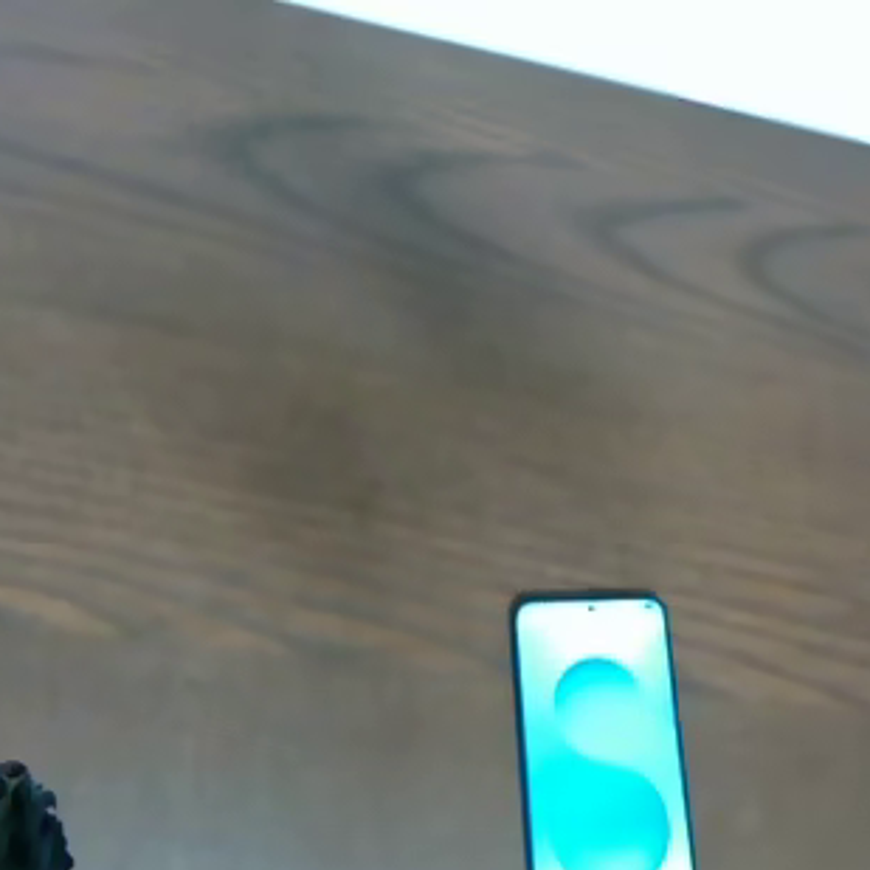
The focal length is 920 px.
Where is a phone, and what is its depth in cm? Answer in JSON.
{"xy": [601, 758], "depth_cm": 41.5}
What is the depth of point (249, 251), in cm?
45.1
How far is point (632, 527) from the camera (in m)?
0.455
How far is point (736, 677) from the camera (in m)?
0.445
